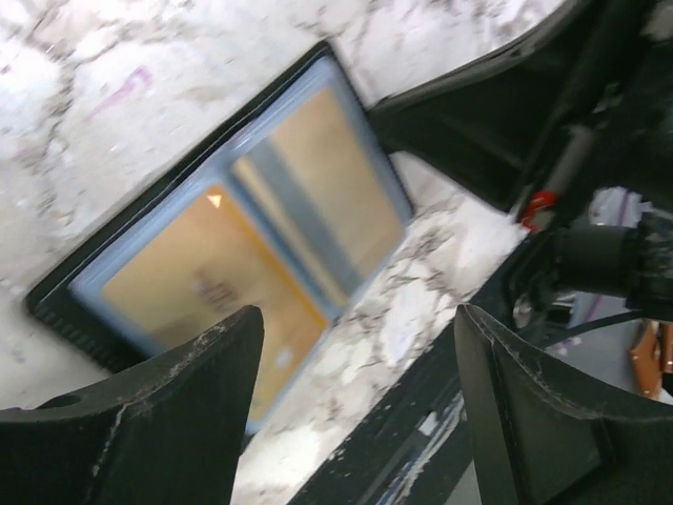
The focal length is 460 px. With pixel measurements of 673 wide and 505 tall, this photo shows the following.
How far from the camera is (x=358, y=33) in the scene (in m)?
0.219

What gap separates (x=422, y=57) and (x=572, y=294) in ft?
1.040

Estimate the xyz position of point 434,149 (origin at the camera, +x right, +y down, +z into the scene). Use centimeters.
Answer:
(4.6, -4.7, 20.8)

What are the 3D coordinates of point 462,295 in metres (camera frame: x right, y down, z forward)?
(0.088, 0.030, 0.310)

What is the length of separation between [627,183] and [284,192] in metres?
0.137

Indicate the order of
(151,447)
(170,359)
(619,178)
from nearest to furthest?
(151,447) → (170,359) → (619,178)

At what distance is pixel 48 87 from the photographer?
0.141 m

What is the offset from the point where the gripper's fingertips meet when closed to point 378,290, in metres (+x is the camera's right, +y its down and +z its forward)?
(0.015, 0.001, 0.101)

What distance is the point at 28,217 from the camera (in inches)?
5.56

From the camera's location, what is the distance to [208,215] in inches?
6.91

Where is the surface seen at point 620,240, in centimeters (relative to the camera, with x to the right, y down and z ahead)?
(23.5, -1.0, 35.4)

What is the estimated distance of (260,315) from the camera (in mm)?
144

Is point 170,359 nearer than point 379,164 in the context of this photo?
Yes

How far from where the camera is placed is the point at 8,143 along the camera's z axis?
13.6 centimetres

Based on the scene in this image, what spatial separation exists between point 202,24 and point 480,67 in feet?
0.351

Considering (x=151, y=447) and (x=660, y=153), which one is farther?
(x=660, y=153)

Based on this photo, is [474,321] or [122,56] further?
[122,56]

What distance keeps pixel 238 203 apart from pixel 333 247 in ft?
0.176

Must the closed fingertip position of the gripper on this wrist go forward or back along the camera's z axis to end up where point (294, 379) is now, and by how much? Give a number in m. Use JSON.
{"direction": "forward", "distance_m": 0.067}

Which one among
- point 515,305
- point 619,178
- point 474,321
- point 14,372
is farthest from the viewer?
point 515,305

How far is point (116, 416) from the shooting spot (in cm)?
6.7

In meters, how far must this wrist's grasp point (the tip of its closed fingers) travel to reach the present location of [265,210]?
0.066

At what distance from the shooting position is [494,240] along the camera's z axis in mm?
333

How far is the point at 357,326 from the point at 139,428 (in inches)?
6.85

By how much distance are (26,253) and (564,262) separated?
0.381 m

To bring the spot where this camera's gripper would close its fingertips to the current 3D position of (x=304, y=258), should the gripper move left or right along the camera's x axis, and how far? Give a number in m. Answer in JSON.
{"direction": "left", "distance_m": 0.022}

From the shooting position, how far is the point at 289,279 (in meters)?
0.201
